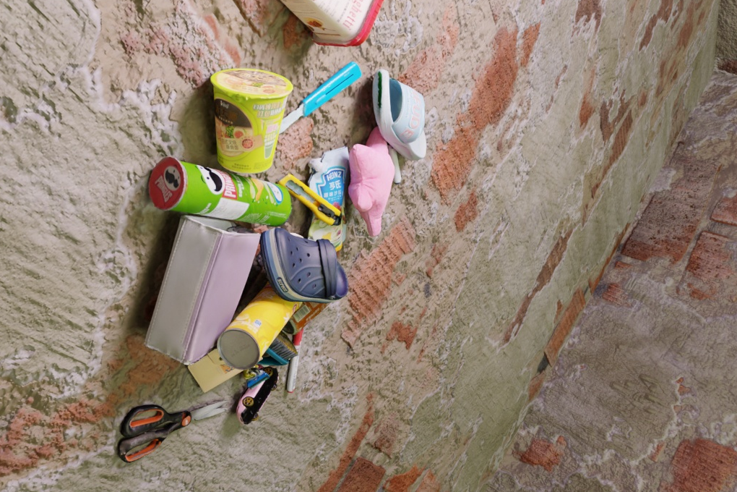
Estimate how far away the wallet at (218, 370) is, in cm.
110.4
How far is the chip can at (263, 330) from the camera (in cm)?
106.6
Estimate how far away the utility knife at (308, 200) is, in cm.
112.6
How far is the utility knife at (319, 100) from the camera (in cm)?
107.6
